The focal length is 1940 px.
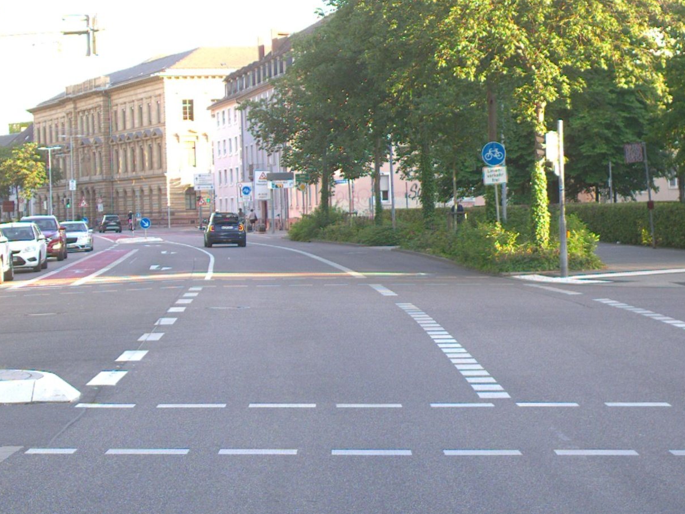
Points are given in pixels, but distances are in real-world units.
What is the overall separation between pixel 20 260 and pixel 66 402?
3488 cm

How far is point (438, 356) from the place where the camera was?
2033 centimetres

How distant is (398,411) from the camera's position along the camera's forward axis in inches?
587

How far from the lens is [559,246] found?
144ft

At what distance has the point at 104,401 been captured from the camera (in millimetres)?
15637

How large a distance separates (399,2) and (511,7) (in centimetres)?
358

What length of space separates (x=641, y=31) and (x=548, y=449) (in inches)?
1523

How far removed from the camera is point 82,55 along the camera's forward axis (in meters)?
41.6

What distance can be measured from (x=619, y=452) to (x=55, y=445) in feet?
11.9

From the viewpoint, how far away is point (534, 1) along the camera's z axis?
42.6 metres

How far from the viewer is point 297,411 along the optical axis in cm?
1483

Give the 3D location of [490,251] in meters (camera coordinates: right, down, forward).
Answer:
(3.62, -0.13, 47.15)

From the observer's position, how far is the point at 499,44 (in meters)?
43.5

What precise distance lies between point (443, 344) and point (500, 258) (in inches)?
1003

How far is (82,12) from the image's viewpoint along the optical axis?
4154 cm

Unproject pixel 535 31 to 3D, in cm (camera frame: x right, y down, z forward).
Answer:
(420, -488, 4207)

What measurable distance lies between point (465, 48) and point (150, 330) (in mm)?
19850

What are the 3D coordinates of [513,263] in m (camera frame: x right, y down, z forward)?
(3.96, 0.16, 44.84)
